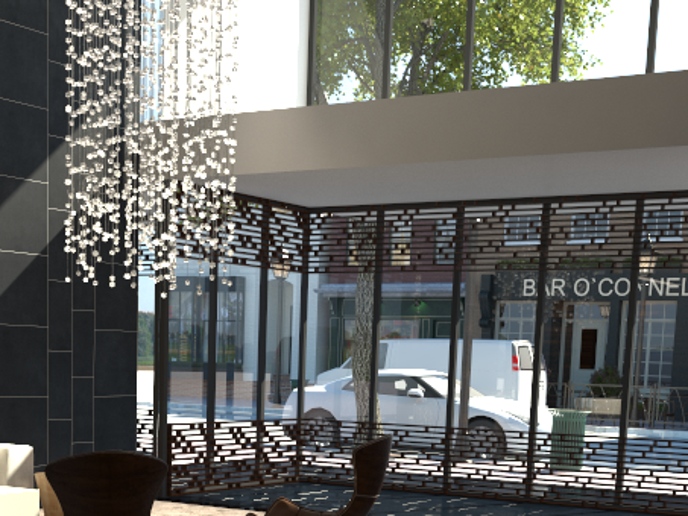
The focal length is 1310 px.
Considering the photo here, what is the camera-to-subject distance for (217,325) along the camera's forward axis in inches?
496

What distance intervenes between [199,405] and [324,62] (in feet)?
12.4

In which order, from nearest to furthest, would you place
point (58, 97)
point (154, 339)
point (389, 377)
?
point (58, 97) → point (154, 339) → point (389, 377)

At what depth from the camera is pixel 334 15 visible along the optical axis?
13.9m

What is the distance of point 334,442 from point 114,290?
3209 millimetres

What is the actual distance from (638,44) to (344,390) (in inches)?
165

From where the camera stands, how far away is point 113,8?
10.2m

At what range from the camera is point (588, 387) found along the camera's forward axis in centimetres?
1217

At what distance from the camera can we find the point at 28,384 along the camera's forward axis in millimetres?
10390

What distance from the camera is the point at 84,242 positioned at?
387 inches

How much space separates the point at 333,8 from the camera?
13932mm

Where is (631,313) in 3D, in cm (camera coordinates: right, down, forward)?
(255, 51, 1202)

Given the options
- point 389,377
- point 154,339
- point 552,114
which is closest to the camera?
point 552,114

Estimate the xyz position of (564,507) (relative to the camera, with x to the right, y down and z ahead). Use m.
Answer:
(2.04, 2.27, 12.01)

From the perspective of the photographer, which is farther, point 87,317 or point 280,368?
point 280,368

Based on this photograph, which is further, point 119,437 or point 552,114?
point 119,437

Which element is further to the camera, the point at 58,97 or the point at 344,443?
the point at 344,443

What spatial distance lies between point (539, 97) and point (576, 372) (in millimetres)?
3086

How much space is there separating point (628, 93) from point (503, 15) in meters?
3.35

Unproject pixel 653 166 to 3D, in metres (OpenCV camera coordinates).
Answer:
(2.34, -0.64, 10.54)

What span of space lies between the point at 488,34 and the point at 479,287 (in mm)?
2286

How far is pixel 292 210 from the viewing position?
13.5 meters

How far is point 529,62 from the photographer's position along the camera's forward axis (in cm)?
1279
